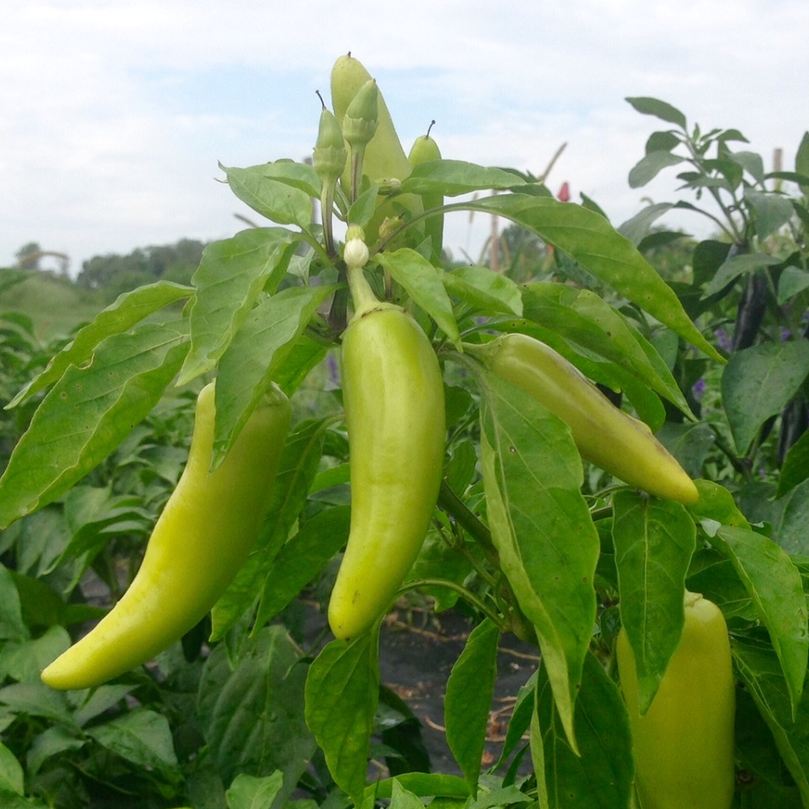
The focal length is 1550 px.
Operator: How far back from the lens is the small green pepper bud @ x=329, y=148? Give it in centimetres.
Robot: Approx. 63.9 cm
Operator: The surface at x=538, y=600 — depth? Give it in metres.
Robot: Approx. 0.562 m
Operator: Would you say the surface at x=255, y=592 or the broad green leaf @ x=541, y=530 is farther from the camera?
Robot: The surface at x=255, y=592
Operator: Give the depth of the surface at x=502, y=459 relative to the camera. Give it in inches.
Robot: Approx. 23.4 in
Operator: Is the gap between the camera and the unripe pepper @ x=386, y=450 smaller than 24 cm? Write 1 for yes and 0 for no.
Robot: 0
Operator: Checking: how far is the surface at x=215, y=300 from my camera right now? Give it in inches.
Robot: Approx. 23.1 in
